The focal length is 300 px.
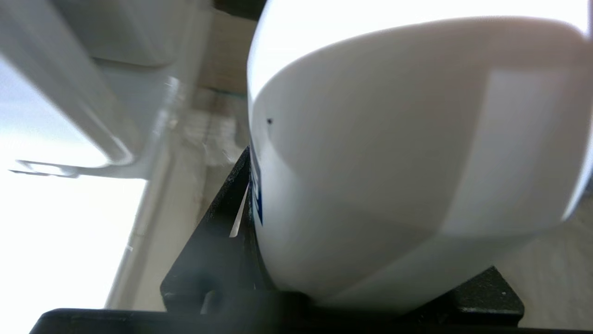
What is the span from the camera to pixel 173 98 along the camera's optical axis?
0.848 ft

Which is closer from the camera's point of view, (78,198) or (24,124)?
(24,124)

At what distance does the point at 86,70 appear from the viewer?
0.502 ft

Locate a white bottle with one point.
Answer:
(412, 167)

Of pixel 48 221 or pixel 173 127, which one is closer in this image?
pixel 48 221

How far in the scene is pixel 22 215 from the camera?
21.2 cm

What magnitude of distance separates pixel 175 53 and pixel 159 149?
8.3 centimetres

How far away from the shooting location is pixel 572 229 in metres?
0.723

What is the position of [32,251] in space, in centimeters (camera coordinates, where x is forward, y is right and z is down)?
(20.7, -18.5, 5.9)

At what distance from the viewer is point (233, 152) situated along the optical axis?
0.708 m

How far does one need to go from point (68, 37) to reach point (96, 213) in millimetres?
131

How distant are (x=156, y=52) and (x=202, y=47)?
115 millimetres

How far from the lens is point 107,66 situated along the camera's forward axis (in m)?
0.242

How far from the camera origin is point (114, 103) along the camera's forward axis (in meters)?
0.183

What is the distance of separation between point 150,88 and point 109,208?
100 mm

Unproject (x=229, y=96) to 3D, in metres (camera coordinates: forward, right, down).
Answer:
(0.753, -0.169, -0.178)

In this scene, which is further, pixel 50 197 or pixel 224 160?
pixel 224 160

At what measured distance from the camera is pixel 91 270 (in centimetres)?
20.8
